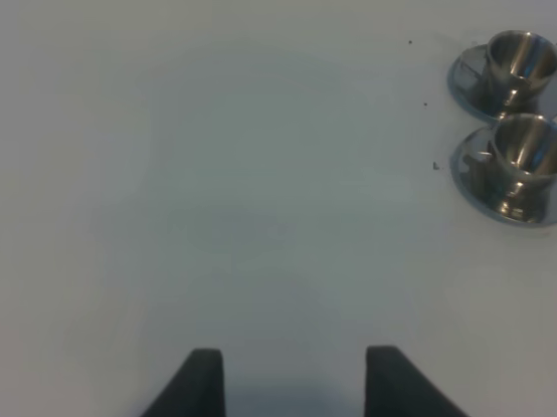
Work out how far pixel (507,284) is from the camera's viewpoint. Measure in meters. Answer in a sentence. The distance from the camera to pixel (507,284) is 0.377 m.
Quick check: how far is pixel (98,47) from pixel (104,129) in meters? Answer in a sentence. Between pixel (98,47) and pixel (104,129), the distance is 0.082 m.
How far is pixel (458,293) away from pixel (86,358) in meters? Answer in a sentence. A string stretched from pixel (458,293) to pixel (86,358) would measure 0.219 m.
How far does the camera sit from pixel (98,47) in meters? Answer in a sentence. From the viewpoint of this photo, pixel (98,47) is 0.471 m away.
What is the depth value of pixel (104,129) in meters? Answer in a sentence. Measured from the camera, pixel (104,129) is 0.428 m away.
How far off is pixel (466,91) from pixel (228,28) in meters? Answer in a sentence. The Euclidean distance from pixel (228,28) to pixel (466,91) measures 0.191 m.
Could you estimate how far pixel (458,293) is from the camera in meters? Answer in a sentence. The range from the camera to pixel (458,293) is 0.372 m.
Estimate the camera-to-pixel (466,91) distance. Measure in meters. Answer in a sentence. Pixel (466,91) is at a depth of 0.459 m.
